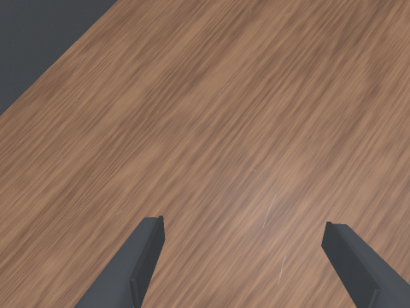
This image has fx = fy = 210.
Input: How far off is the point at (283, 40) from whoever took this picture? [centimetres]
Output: The camera is 20.7 centimetres from the point at (283, 40).
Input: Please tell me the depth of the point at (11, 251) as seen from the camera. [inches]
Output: Depth: 7.8 inches.
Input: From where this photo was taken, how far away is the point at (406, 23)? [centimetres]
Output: Estimated at 18.8 centimetres.
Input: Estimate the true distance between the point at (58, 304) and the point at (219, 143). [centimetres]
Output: Roughly 18.4 centimetres.
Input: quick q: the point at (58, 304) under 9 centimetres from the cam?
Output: No
